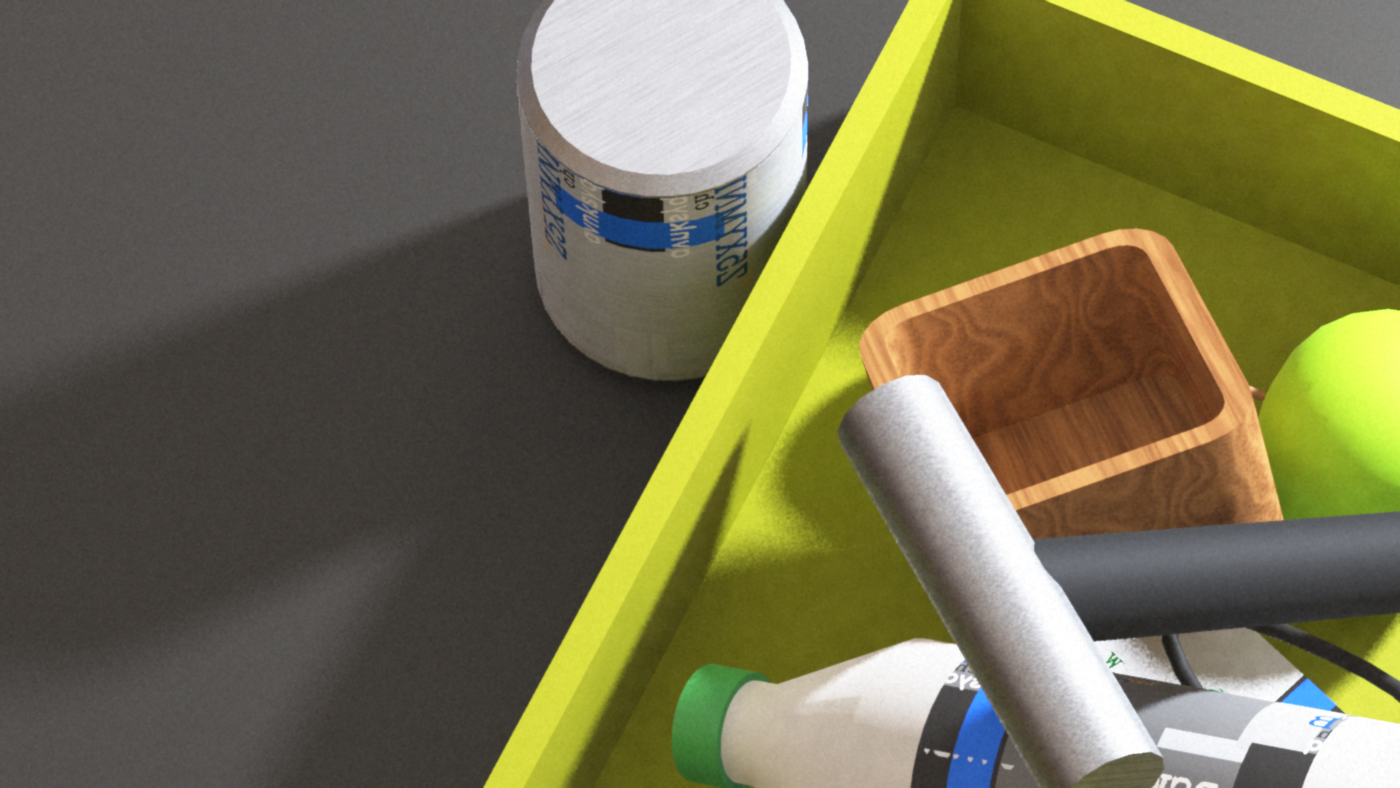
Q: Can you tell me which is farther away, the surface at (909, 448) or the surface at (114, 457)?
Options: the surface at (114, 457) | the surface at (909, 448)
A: the surface at (114, 457)
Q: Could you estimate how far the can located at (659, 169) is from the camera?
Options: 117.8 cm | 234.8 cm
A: 117.8 cm
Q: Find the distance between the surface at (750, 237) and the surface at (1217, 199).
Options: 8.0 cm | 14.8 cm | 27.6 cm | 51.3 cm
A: 14.8 cm
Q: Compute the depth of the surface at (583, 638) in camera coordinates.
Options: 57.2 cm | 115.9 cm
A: 115.9 cm
